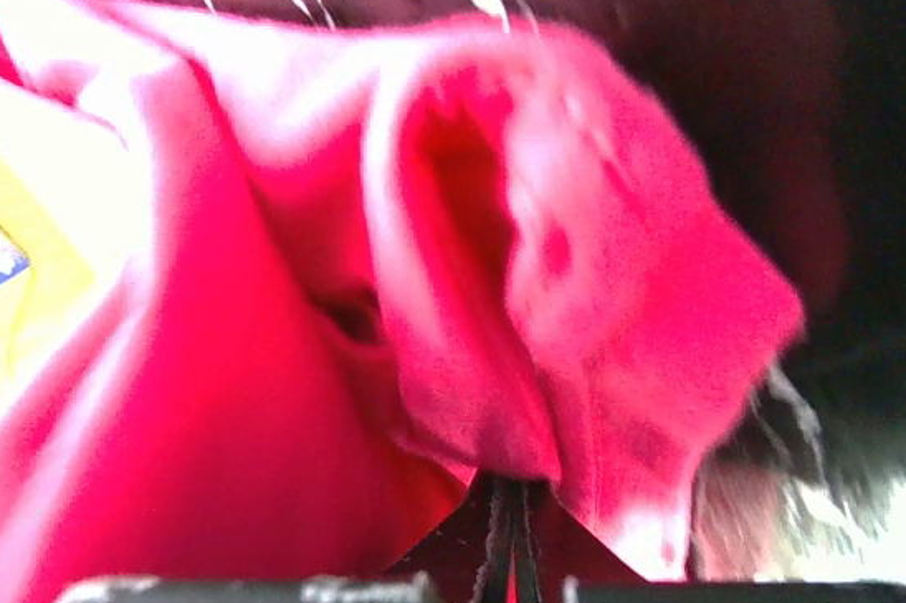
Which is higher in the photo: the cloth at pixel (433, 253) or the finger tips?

the cloth at pixel (433, 253)

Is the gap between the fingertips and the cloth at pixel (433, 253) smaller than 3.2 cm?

no

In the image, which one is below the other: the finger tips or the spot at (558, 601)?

the spot at (558, 601)

